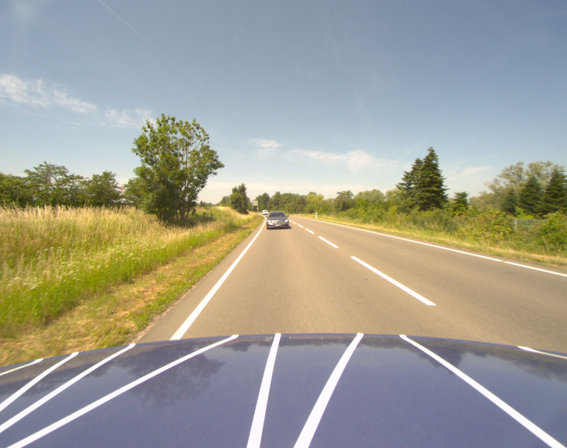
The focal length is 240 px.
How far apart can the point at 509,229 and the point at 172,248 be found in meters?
15.5

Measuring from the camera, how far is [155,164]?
14.3m

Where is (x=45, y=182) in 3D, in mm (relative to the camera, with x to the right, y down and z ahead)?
(-28681, -4955, 28362)

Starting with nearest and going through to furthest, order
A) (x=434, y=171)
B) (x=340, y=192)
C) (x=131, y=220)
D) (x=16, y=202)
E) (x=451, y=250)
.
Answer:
(x=451, y=250), (x=131, y=220), (x=16, y=202), (x=434, y=171), (x=340, y=192)

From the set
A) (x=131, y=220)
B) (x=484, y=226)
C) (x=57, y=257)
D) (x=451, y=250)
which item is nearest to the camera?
(x=57, y=257)

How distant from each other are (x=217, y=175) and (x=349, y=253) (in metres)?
15.7

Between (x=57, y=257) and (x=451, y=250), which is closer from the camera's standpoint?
(x=57, y=257)

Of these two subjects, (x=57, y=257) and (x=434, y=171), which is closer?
(x=57, y=257)

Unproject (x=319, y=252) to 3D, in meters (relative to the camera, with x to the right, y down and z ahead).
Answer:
(1.35, 1.09, 9.33)

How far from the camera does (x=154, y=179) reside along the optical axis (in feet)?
45.3

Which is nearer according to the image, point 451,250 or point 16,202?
point 451,250

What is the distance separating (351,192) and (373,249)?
60.0 meters

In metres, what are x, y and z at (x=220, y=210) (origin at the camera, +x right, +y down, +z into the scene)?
(-8.08, -1.69, 30.47)

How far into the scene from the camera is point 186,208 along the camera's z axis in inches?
767

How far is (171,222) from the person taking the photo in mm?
15028

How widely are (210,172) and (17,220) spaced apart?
14.4 m

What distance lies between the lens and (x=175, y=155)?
14.6m

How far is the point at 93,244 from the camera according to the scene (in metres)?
7.86

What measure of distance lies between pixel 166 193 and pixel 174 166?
196 centimetres

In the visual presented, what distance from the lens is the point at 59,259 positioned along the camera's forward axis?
6590 mm

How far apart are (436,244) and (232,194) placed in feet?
128

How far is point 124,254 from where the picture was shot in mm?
6747

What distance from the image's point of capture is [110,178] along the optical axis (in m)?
31.4
